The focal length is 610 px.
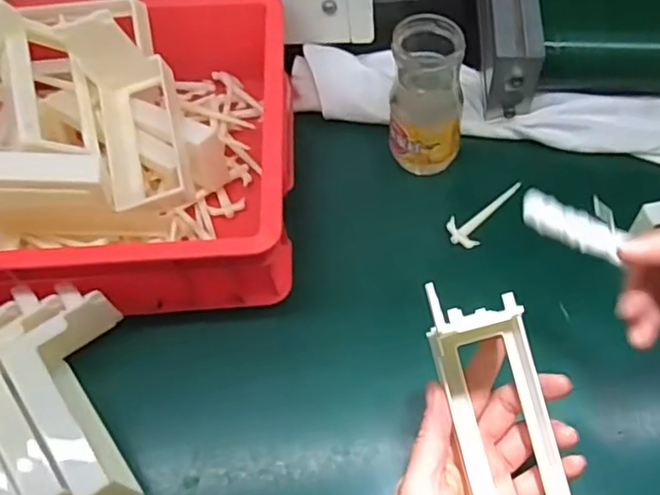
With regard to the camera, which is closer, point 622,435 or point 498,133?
point 622,435

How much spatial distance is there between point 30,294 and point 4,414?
0.082 m

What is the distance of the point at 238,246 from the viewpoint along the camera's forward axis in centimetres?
41.2

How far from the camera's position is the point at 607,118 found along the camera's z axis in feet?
1.703

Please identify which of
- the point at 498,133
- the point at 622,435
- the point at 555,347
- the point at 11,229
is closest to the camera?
the point at 622,435

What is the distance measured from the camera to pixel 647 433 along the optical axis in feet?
1.272

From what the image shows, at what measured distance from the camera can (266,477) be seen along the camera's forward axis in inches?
16.06

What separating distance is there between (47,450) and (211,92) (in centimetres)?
34.0

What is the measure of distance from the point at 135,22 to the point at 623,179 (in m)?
0.420

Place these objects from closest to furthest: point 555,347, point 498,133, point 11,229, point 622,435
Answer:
point 622,435, point 555,347, point 11,229, point 498,133

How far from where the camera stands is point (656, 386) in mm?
404

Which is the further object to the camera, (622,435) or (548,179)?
(548,179)

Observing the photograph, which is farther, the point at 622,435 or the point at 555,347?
the point at 555,347

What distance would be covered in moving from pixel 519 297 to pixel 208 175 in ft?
0.886

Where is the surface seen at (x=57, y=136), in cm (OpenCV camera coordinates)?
(-21.0, -8.6, 54.0)

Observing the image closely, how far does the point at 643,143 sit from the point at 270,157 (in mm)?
330

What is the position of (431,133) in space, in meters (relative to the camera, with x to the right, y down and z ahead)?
(0.086, -0.093, 0.495)

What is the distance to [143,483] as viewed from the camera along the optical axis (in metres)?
0.413

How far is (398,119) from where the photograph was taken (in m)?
0.501

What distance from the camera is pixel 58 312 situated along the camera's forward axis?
0.439m

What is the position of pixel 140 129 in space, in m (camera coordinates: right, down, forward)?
(-0.139, -0.089, 0.509)

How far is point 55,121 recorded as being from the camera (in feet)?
1.769

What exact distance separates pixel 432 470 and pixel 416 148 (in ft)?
0.933
